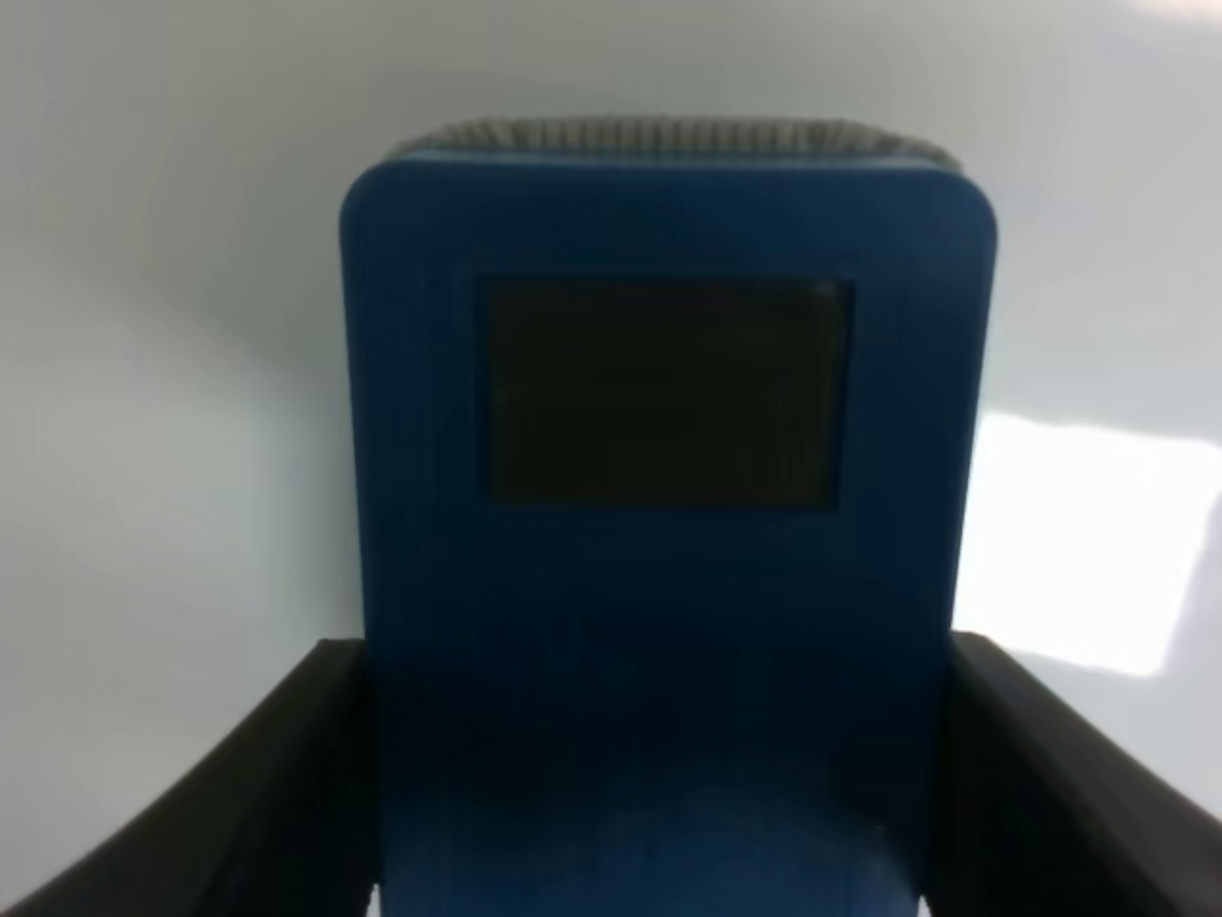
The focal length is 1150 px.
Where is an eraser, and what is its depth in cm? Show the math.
Pixel: (669, 574)
Edge pixels: (359, 520), (961, 520)
Size in the image = 961 - 359 = 602 px
Physical size ≈ 5.4 cm
Distance from the camera = focal length × physical size / size in the image = 1150 × 5.4 / 602 = 10.3 cm
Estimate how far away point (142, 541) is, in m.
0.17
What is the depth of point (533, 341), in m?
0.10
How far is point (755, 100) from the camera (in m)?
0.16
